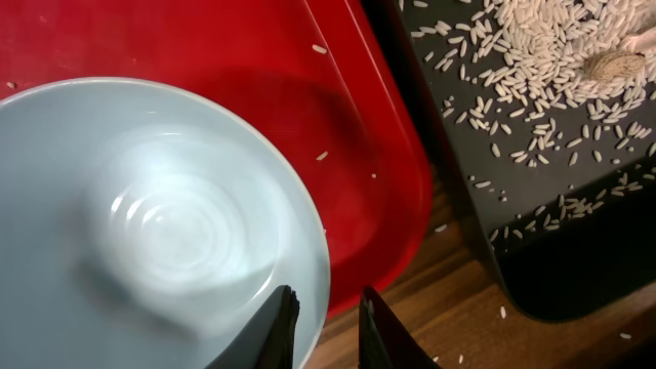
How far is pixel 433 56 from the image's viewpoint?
14.3 cm

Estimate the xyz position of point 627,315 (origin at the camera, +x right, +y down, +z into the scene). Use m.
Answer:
(0.165, 0.071, 0.181)

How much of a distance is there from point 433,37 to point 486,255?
0.308 ft

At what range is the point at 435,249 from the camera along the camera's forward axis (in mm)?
162

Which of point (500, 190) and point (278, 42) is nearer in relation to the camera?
point (278, 42)

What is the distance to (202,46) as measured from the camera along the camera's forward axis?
133 mm

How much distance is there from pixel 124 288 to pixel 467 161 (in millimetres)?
163

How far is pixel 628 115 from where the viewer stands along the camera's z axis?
6.18 inches

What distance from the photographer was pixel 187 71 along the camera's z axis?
13.4 cm

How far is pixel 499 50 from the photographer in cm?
14.4

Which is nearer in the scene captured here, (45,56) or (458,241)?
(45,56)

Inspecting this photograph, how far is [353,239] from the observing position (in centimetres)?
15.5

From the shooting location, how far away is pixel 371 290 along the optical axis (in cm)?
8.8

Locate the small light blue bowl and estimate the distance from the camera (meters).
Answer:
(155, 226), 0.142 meters

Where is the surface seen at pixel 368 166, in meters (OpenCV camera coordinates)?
(0.018, -0.009, 0.149)

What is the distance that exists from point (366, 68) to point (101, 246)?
130mm

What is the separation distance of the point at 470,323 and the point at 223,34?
0.592ft
